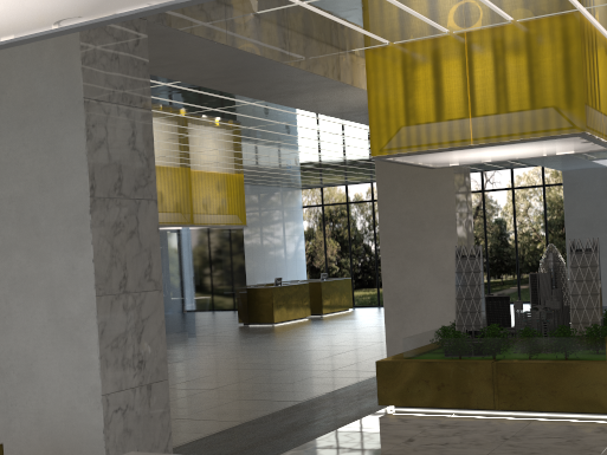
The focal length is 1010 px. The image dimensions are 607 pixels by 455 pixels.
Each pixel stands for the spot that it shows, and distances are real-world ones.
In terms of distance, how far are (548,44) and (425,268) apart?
7.63m

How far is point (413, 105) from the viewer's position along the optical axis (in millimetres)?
16990

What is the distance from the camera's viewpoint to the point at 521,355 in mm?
17083

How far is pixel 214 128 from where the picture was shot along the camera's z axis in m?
25.3

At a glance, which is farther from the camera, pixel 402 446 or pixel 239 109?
pixel 239 109

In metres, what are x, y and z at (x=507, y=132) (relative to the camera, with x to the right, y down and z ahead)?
(2.88, -1.38, 16.47)

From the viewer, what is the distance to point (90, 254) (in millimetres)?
9976

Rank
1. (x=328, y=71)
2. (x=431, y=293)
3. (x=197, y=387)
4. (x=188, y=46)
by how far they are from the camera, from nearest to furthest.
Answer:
1. (x=188, y=46)
2. (x=328, y=71)
3. (x=197, y=387)
4. (x=431, y=293)

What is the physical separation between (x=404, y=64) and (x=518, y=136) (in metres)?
2.07

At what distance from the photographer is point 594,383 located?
1636cm

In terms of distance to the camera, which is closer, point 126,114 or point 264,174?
point 126,114

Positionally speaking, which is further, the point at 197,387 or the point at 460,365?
the point at 197,387

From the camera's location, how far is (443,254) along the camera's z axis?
900 inches

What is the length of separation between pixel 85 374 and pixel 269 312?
99.3ft

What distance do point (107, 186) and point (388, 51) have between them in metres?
7.91

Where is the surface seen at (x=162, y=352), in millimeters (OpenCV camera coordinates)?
(-1519, 1378, 11118)

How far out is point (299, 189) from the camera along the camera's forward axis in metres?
51.2

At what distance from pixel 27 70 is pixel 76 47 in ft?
2.09

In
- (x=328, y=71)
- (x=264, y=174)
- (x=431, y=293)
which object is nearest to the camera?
(x=328, y=71)

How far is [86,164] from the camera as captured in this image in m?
9.99

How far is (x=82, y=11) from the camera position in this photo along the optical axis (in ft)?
19.1

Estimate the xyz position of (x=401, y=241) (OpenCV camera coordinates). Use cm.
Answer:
(200, 32, 2318)

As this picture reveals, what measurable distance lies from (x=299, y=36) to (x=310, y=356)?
526 inches
